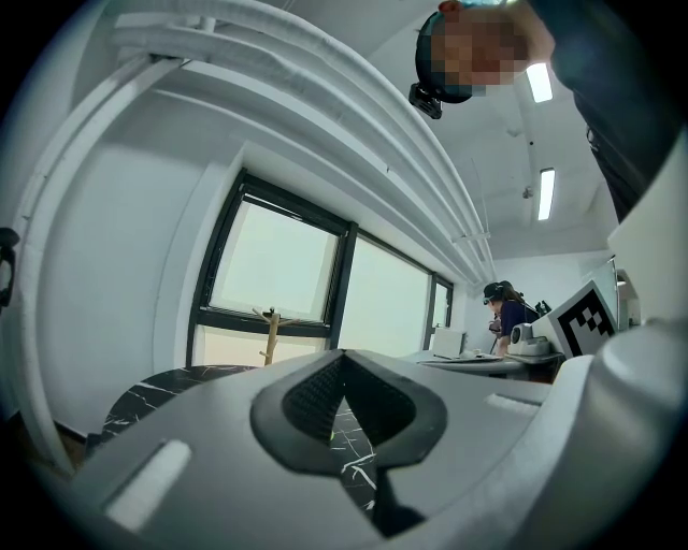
[INFO] straight-line distance the mug tree at column 272, row 339 to the spot at column 407, row 286: 1.8 m
[INFO] distance camera to the mug tree at column 272, row 339: 0.4 m
[INFO] the spot at column 373, row 172 depth: 1.1 m
[INFO] straight-line distance the spot at column 378, row 208 to the spot at column 406, row 145: 0.5 m
[INFO] depth to the spot at column 407, row 286: 2.0 m
[INFO] the spot at column 360, row 344 distance from lens: 1.4 m
[INFO] the spot at column 420, row 342 camera distance: 2.1 m
